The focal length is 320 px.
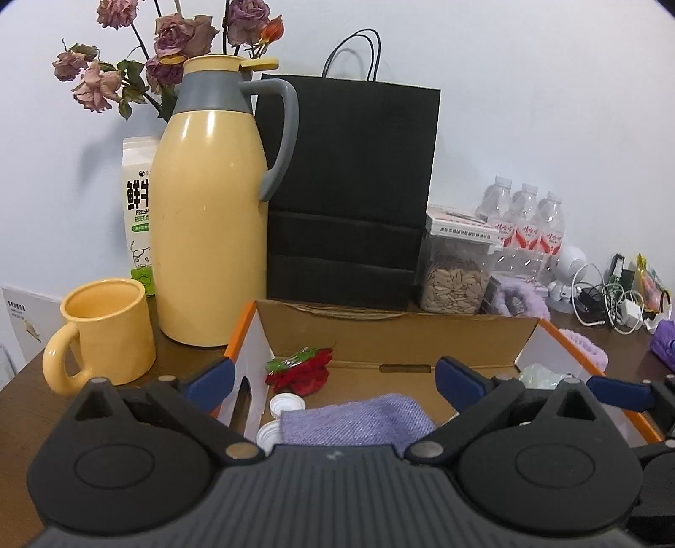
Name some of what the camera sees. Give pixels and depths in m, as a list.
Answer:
- tall black paper bag [349,189]: 0.424 m

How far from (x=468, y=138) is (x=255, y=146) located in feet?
1.279

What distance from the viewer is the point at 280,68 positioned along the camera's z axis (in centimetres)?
44.6

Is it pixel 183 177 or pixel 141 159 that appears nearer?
pixel 183 177

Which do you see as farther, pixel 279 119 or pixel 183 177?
pixel 279 119

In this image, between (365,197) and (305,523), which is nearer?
(305,523)

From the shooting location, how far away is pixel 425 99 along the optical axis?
14.21 inches

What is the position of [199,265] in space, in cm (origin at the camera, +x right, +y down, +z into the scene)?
(-13.7, -1.6, 29.6)

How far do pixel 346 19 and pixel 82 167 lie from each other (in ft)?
2.063

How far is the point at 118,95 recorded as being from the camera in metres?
0.291

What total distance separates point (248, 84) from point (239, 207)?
0.430 feet

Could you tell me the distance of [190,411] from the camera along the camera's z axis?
2.87 inches

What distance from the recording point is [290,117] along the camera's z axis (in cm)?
26.8

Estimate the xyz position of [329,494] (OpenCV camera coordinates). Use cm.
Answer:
(-0.1, 3.8, 4.7)

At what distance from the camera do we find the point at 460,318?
0.310m

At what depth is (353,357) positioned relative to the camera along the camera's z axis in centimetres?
32.3

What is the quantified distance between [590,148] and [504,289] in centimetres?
43.8

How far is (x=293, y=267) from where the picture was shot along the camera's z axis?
45.9 centimetres
